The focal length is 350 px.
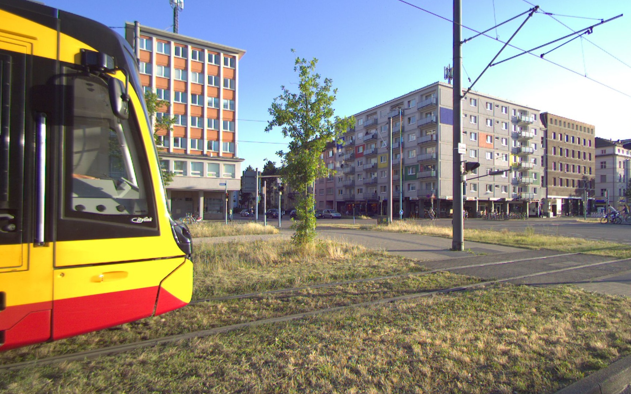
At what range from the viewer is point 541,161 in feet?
231

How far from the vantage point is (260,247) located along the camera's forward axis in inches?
460

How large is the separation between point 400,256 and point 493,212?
50820 millimetres

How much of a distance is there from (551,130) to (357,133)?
40686 millimetres

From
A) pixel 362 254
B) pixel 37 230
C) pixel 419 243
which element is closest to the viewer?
pixel 37 230

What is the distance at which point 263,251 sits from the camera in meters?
9.49

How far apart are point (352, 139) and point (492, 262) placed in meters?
67.1

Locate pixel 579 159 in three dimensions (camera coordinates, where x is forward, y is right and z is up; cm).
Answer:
(7793, 6001, 827)

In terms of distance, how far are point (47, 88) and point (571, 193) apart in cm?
9345

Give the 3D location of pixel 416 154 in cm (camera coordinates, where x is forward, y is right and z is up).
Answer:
(5758, 1692, 681)

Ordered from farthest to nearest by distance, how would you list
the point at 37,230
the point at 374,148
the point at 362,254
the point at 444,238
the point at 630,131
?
1. the point at 374,148
2. the point at 444,238
3. the point at 362,254
4. the point at 630,131
5. the point at 37,230

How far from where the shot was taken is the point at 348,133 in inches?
3031

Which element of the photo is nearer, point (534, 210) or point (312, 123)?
point (312, 123)

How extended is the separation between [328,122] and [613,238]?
15117mm

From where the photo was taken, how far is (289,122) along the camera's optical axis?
1044 centimetres

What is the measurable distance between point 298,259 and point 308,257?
376mm

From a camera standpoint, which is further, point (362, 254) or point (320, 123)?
point (320, 123)

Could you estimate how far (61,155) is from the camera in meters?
4.94

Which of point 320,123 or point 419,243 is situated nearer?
point 320,123

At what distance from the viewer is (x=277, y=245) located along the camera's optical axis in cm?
1182

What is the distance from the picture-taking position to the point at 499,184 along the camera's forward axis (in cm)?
6270

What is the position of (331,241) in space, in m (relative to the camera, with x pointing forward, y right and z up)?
(12.11, 0.57, -1.50)

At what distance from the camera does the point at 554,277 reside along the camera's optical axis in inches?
280
